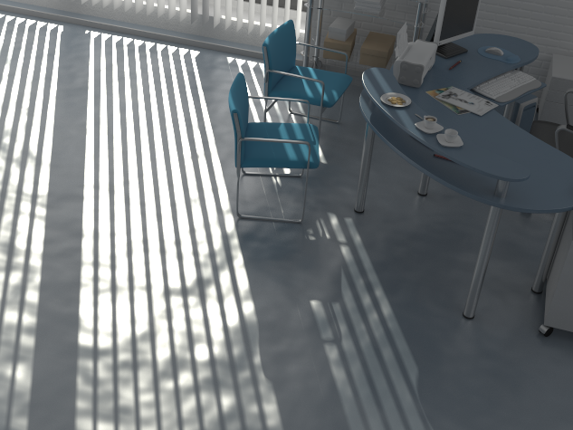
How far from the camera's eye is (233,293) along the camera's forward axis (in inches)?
165

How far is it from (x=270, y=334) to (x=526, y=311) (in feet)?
4.53

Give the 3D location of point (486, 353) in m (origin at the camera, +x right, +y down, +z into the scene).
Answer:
(0.99, 0.69, 3.95)

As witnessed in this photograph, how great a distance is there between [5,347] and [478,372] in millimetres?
2238

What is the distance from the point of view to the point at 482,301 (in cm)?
427

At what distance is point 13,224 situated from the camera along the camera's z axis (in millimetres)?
4563

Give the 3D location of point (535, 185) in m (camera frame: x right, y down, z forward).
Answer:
(1.20, -0.14, 3.83)

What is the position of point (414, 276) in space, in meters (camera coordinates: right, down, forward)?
(0.71, 0.34, 4.42)

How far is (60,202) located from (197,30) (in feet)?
8.92

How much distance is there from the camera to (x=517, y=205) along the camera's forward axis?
367cm

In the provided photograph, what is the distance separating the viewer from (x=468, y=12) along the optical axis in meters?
5.00

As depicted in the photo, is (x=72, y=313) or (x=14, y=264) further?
(x=14, y=264)

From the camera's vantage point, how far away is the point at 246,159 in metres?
4.57

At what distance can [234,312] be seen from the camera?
4079mm

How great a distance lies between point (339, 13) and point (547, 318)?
10.6 ft

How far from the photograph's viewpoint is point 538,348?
400 centimetres

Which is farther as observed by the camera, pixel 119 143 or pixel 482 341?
pixel 119 143

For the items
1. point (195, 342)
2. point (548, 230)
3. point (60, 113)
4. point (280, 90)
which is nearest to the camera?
point (195, 342)

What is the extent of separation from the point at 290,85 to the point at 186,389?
8.05ft

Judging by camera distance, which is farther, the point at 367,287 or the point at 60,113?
the point at 60,113

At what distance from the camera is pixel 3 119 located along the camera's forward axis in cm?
554

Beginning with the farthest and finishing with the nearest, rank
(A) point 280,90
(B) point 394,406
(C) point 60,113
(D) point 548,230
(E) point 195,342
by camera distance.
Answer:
(C) point 60,113 → (A) point 280,90 → (D) point 548,230 → (E) point 195,342 → (B) point 394,406

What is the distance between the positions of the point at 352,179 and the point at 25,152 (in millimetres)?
2112
